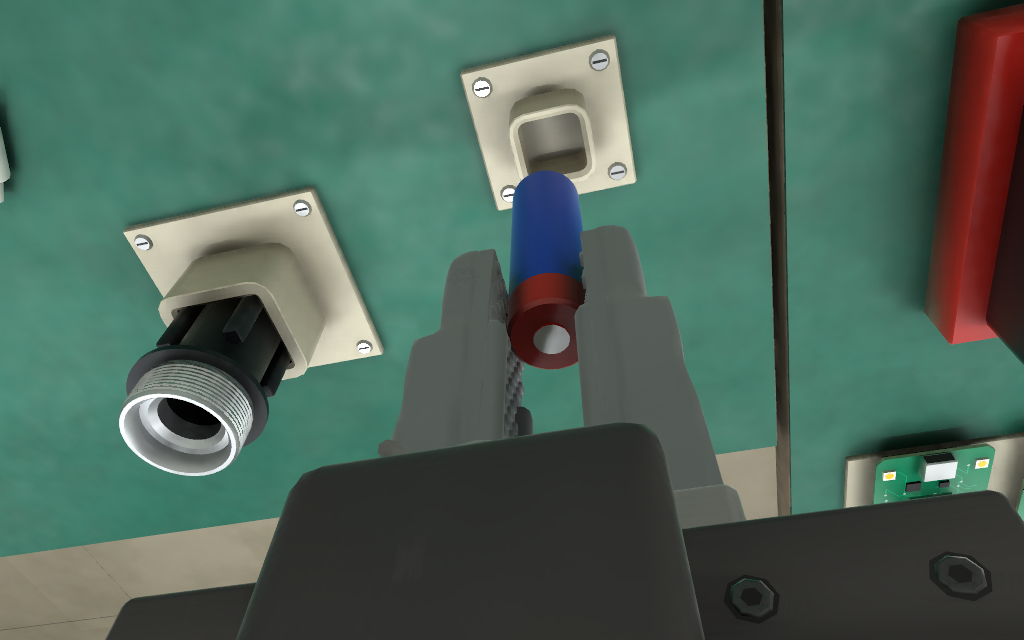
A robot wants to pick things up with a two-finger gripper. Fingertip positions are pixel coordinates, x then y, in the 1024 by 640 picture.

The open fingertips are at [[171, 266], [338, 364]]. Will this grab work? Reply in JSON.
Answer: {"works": false, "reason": "slips"}

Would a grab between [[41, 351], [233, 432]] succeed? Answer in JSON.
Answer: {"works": false, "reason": "slips"}

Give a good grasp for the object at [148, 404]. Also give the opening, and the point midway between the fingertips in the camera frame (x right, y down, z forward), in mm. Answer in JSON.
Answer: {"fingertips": [[118, 321], [308, 411]], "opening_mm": 66, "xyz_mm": [-99, 16, 236]}

